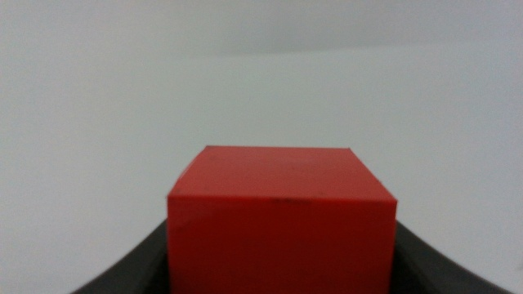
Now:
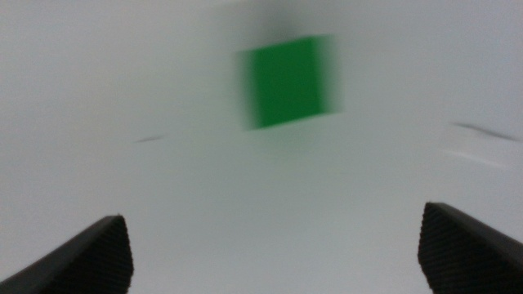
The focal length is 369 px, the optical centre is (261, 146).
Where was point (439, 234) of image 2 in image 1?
on the gripper
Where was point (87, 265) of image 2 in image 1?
on the gripper
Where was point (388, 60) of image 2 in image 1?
out of view
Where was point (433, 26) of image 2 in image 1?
out of view
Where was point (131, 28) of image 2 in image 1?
out of view
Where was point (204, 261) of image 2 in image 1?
out of view
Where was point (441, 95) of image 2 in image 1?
out of view
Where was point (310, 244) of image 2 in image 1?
out of view
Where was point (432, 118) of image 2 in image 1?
out of view
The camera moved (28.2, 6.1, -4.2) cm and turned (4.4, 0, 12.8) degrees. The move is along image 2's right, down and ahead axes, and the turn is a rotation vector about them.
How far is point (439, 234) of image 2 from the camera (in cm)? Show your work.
Match in image 1: it moves with the camera, so can't triangulate
Depth by eye ≈ 10.5 cm
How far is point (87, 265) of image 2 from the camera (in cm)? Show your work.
Match in image 1: it moves with the camera, so can't triangulate
Depth by eye ≈ 9.5 cm
